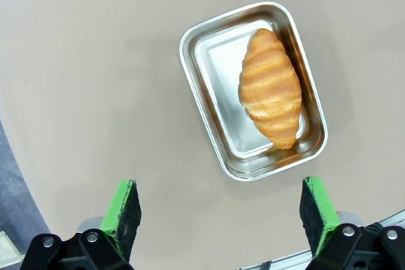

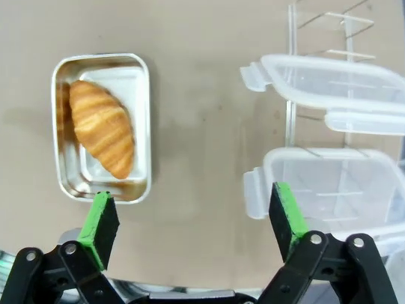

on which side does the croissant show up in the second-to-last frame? right
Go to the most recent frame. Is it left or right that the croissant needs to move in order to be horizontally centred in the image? right
